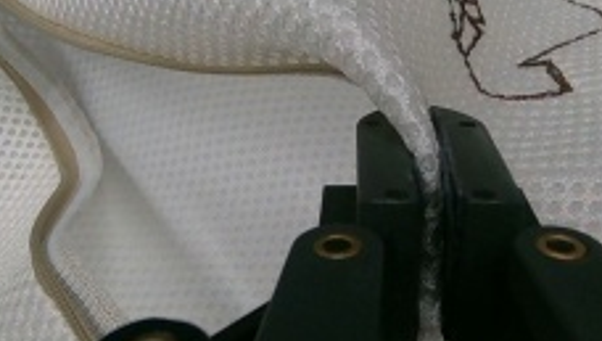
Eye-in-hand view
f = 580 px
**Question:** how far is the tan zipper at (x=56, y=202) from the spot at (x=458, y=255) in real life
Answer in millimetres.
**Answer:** 153 millimetres.

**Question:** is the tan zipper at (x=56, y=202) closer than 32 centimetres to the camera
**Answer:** Yes.

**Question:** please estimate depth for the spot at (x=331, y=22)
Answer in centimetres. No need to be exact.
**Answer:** 12 centimetres.

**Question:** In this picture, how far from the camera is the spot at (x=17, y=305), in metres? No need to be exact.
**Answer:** 0.17 metres.

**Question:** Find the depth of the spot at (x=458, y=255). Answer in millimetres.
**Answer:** 79 millimetres.

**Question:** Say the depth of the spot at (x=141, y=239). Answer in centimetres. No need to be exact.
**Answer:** 18 centimetres.

